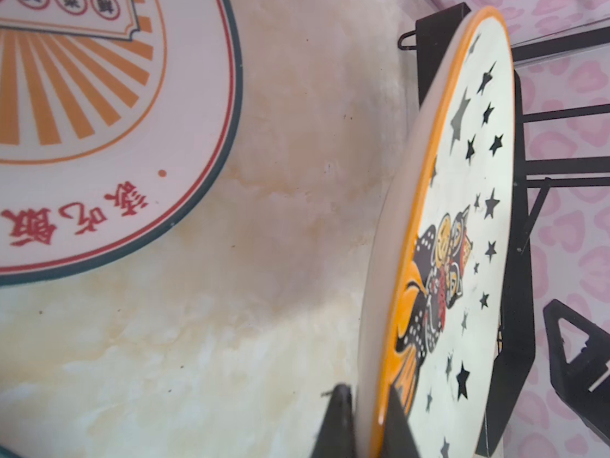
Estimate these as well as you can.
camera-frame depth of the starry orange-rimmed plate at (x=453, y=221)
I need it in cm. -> 15.5 cm
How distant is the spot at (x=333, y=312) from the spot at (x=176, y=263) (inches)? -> 5.1 in
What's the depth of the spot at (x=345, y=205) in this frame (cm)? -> 29.7 cm
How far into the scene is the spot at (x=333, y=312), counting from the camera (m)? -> 0.285 m
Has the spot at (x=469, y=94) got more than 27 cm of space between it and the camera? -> no
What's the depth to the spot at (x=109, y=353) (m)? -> 0.177 m
